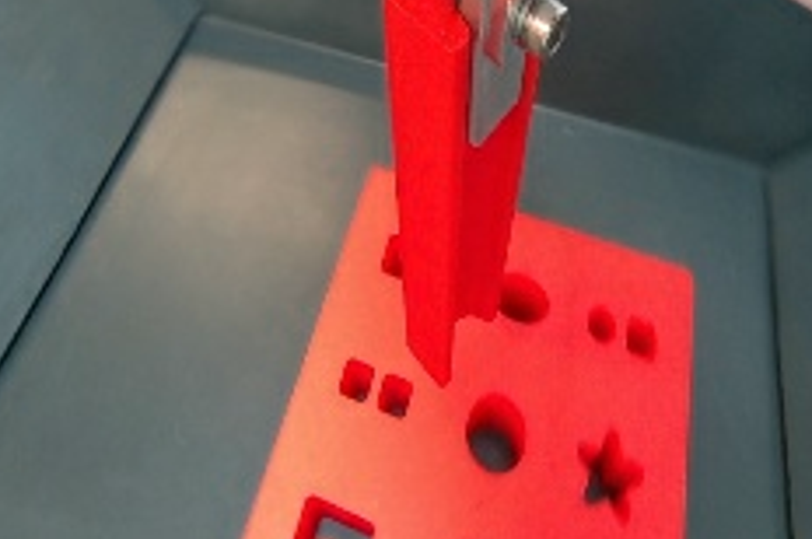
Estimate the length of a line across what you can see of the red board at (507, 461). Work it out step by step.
Real span ≈ 22.6 cm
Edges: (295, 396), (683, 516)
Span in the image = √((683 − 295)² + (516 − 396)²) = 406 px
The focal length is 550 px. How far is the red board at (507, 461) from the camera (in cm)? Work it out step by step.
Distance from the camera = focal length × real span / span in the image = 550 × 22.6 / 406 = 30.6 cm
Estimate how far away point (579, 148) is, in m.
0.467
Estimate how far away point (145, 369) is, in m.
0.387
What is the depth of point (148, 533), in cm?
34.2
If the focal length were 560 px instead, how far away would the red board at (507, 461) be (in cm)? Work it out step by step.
Distance from the camera = focal length × real span / span in the image = 560 × 22.6 / 406 = 31.2 cm
